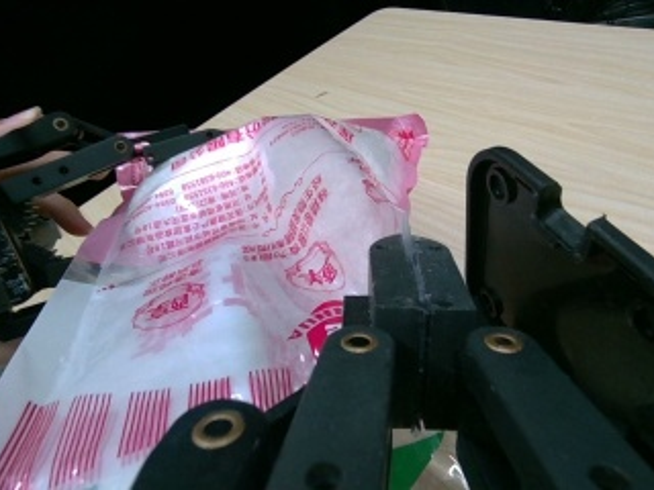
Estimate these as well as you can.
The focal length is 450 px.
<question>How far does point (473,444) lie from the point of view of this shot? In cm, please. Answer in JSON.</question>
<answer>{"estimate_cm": 7.1}</answer>
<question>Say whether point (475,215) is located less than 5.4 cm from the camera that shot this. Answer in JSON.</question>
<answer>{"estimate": false}</answer>
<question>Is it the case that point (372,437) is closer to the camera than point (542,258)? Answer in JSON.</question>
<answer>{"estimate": true}</answer>
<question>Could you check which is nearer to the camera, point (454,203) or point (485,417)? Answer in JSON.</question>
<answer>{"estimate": "point (485,417)"}</answer>
